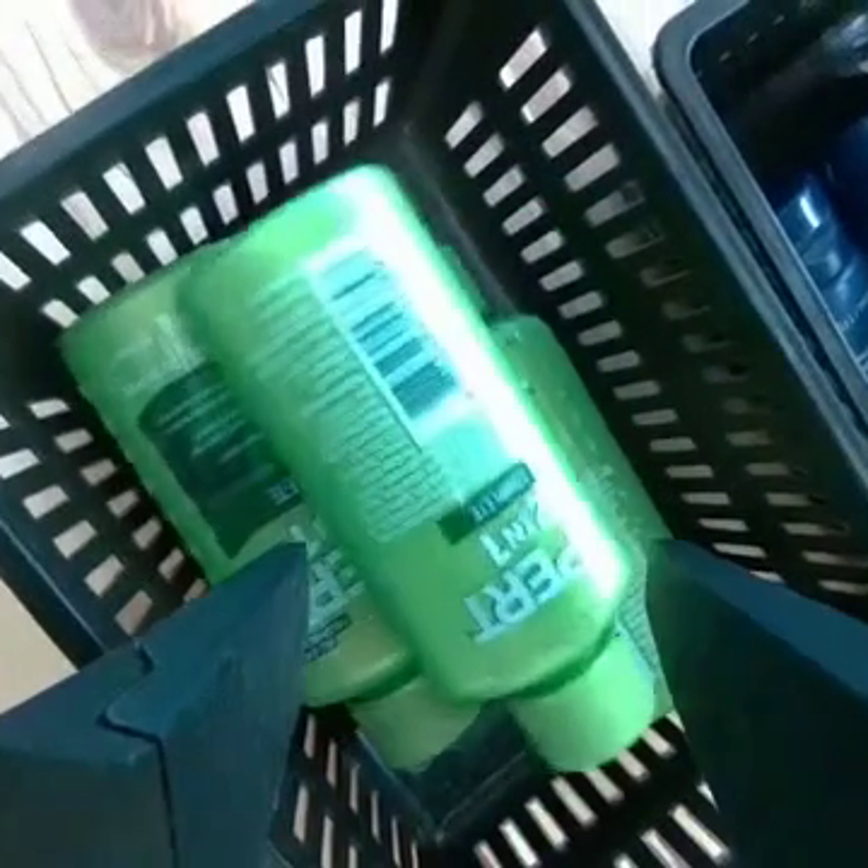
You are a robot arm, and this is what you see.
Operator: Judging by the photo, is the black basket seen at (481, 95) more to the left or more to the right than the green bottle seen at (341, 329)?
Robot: right
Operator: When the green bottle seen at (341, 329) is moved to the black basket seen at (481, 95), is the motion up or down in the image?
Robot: up
